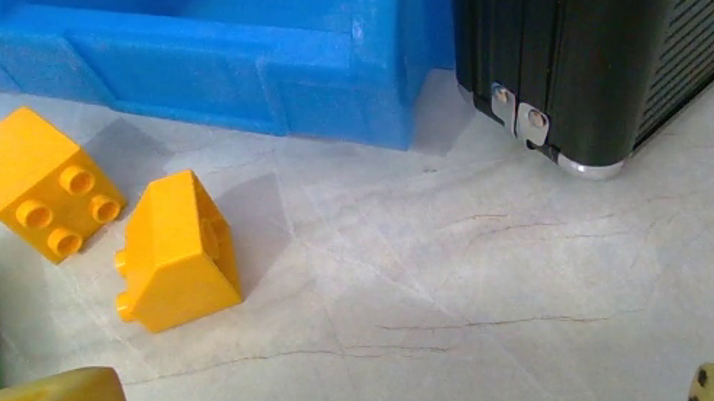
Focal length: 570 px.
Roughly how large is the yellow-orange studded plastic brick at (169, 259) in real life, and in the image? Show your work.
Real size ~ 4.1 cm
Opposite edges: (148, 188), (188, 320)
Apparent size = sqrt((188 - 148)**2 + (320 - 188)**2) = 138 px
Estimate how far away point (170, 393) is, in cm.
16.1
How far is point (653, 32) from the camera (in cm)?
12.8
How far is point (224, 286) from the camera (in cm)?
16.6
